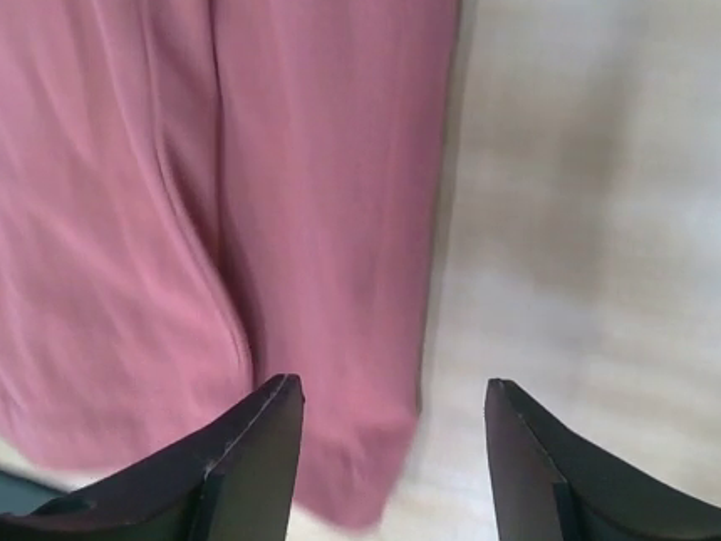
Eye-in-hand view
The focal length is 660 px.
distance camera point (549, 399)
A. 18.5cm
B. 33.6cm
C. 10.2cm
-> A
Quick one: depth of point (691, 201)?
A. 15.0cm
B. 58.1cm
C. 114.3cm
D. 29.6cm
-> A
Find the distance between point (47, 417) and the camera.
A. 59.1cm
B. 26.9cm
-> B
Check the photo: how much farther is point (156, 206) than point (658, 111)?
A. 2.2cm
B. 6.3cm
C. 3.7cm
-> B
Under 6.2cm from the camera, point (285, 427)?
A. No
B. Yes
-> A
